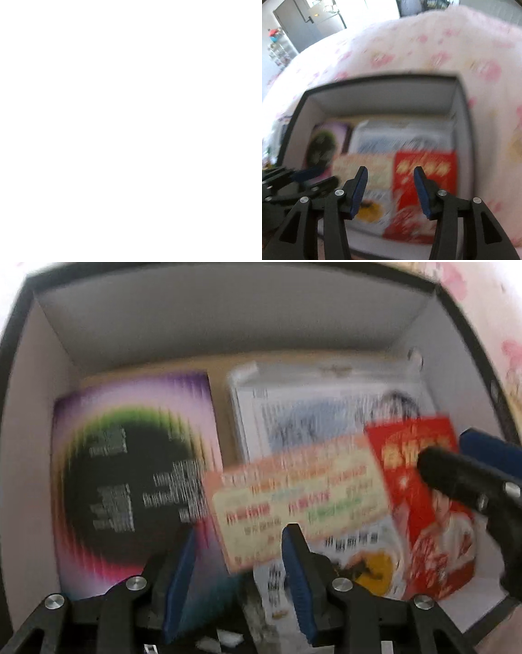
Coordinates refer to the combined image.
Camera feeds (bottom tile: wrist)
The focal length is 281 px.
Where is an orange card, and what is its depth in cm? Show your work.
Position in the image: (297, 490)
Endpoints: (284, 452), (309, 540)
Apparent size = sqrt((309 - 284)^2 + (540 - 452)^2) = 91 px
Physical size ≈ 5.4 cm
Depth = focal length * physical size / apparent size = 281 * 5.4 / 91 = 16.7 cm
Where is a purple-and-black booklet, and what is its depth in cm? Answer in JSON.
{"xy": [128, 482], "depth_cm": 14.9}
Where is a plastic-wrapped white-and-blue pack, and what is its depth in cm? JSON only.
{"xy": [319, 399], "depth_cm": 18.2}
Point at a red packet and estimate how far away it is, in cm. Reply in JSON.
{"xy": [433, 527], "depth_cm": 16.0}
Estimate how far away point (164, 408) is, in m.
0.163
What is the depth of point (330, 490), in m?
0.162
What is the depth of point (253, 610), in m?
0.138
